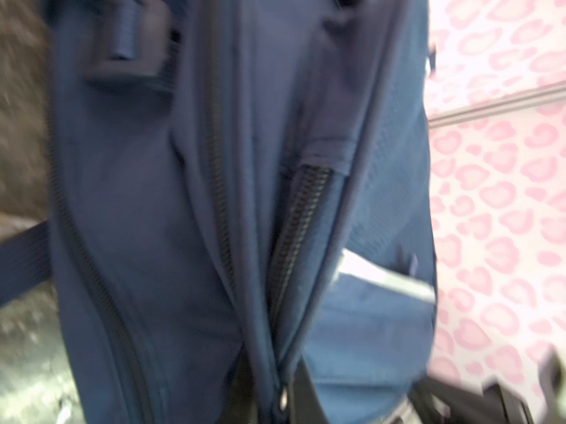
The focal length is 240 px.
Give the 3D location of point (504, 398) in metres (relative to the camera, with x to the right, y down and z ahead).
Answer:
(0.195, 0.154, 0.221)

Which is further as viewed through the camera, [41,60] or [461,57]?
[461,57]

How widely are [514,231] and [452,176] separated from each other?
20.1cm

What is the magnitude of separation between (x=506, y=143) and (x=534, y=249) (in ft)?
0.89

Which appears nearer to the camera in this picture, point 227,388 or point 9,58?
point 227,388

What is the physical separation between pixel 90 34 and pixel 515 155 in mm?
907

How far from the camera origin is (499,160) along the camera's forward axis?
0.69 meters

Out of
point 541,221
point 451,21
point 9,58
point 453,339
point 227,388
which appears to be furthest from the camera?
point 453,339

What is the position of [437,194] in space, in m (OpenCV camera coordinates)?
(0.480, -0.051, 0.771)

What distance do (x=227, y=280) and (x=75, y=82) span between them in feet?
0.43

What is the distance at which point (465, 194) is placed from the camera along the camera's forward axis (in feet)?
2.38

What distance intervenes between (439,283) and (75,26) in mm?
884

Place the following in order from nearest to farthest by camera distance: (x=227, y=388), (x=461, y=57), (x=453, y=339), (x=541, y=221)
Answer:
(x=227, y=388) → (x=461, y=57) → (x=541, y=221) → (x=453, y=339)

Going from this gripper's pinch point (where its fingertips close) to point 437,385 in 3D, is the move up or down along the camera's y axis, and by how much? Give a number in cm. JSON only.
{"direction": "down", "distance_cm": 9.6}

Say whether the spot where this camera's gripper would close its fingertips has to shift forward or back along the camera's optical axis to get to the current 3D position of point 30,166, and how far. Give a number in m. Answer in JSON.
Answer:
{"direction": "forward", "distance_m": 0.022}

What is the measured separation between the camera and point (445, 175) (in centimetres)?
76.7

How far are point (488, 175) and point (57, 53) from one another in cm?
90.5

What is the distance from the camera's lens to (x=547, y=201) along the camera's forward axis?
0.62 metres

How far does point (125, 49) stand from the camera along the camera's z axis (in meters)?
0.11

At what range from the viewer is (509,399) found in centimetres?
22.4

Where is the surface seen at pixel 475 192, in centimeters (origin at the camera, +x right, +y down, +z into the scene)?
(54.8, -5.2, 71.3)

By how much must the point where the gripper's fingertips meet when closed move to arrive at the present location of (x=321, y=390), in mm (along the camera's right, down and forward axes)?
(25, 34, 28)

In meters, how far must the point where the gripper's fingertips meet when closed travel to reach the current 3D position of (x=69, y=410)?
0.13

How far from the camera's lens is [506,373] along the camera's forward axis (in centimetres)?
61.5

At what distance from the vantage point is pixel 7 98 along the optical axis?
110mm

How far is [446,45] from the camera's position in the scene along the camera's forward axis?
1.769 ft

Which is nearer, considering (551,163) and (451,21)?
(451,21)
